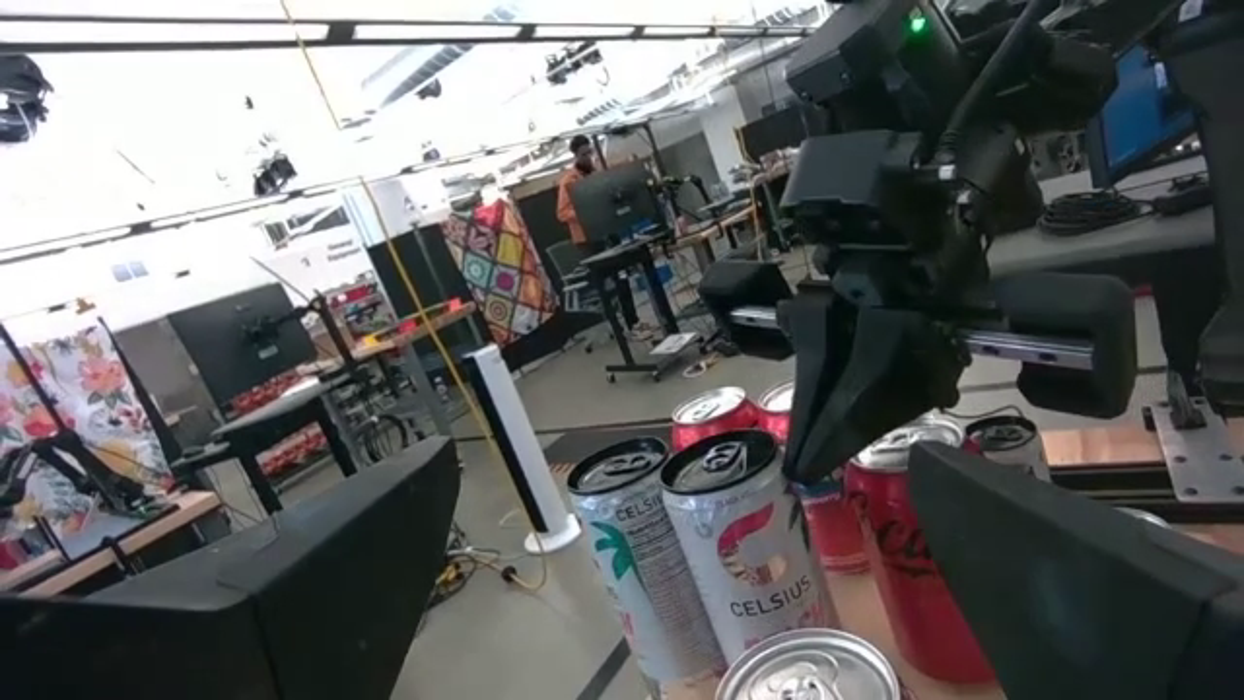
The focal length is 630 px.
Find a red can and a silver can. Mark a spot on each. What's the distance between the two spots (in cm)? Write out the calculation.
Red can: at (714, 415), depth ≈ 42.6 cm
Silver can: at (731, 502), depth ≈ 25.4 cm
Difference in the image plane ≈ 2.5 cm
Depth difference = 42.6 - 25.4 = 17.2 cm
Distance = √(difference in the image plane² + depth difference²) = √(2.5² + 17.2²) = 17.4 cm
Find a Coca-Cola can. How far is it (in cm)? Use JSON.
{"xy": [1003, 436], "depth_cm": 48.2}
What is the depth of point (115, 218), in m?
3.875
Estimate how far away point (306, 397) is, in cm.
295.8
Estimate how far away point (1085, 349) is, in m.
0.223
